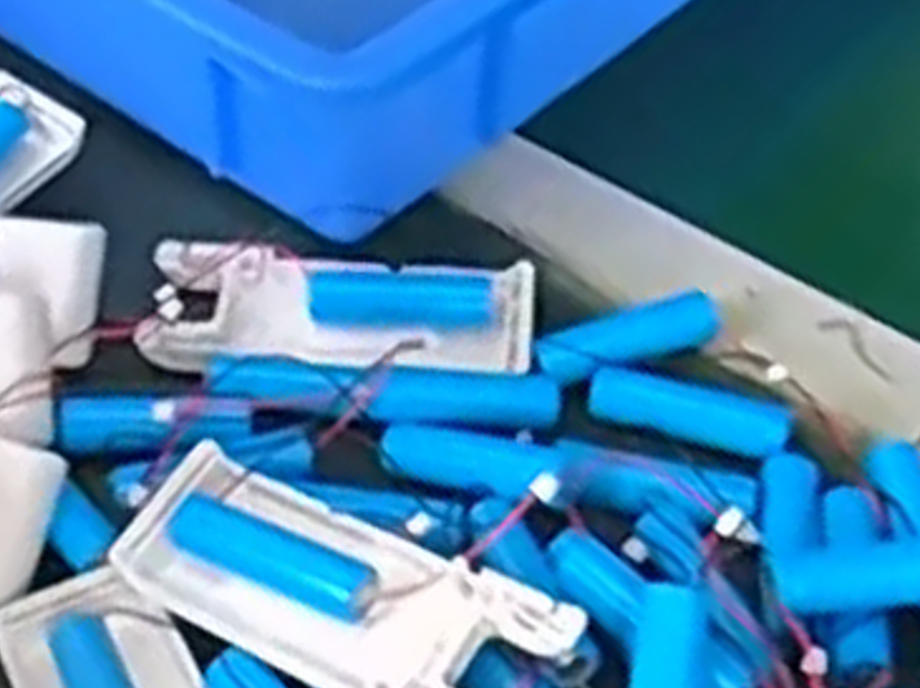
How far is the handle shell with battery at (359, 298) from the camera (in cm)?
48.3
